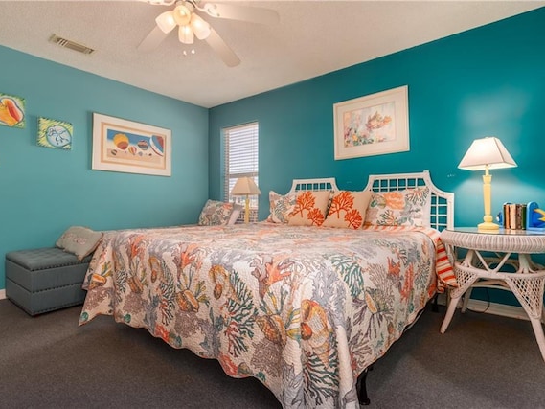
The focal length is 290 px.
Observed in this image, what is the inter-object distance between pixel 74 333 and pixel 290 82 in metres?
3.34

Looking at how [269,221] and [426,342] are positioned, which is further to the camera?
[269,221]

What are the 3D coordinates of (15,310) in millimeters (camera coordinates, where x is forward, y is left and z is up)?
(2626, 2206, -916)

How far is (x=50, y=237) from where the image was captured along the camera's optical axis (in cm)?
321

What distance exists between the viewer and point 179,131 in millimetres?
4406

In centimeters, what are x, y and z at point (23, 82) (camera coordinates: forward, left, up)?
(305, 249, 122)

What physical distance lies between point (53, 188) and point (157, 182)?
46.4 inches

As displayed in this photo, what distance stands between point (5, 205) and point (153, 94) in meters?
2.13

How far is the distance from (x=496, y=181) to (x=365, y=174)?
1.17 meters

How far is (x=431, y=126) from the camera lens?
2.72 metres

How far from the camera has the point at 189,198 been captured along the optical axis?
14.9 ft

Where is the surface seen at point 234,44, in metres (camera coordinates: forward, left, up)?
(2.79, 0.36, 1.51)

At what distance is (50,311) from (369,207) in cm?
292

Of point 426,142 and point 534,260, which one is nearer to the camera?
point 534,260

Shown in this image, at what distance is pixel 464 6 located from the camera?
2204 mm

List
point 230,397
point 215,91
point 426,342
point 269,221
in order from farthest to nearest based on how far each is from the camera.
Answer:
point 215,91 → point 269,221 → point 426,342 → point 230,397

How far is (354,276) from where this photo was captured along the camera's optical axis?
1.18 metres

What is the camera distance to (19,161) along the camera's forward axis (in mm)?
3034

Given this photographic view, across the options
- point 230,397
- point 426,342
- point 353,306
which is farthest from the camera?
point 426,342

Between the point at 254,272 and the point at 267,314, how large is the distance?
0.18 metres

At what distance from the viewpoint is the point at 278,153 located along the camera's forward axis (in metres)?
3.92

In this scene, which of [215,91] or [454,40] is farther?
[215,91]

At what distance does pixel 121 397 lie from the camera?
1.41m
